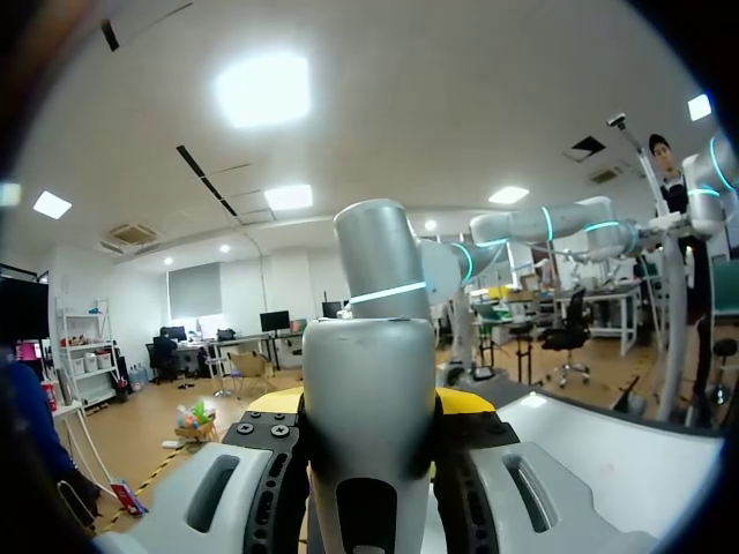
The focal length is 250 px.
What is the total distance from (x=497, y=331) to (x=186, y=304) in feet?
20.834

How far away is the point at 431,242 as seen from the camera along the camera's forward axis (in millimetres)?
350

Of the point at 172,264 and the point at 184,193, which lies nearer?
the point at 184,193

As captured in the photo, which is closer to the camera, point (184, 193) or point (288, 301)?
point (184, 193)

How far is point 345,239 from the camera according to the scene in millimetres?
281

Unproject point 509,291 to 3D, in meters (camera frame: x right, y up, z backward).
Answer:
(2.570, -0.097, -4.188)

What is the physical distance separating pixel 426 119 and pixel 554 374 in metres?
2.931

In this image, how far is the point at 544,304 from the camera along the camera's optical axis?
13.271 feet

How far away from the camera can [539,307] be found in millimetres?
4027

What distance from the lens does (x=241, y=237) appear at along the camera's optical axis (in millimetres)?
3683

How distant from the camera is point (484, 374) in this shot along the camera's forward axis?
1921 mm

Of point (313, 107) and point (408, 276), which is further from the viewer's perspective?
point (313, 107)

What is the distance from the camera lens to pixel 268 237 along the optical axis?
13.169 ft

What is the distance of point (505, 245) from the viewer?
24.69 inches

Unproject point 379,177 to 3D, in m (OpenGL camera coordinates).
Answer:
(0.049, 1.400, -2.913)

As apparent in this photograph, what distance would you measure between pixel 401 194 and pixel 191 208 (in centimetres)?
303.4

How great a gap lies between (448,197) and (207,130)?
3.579m
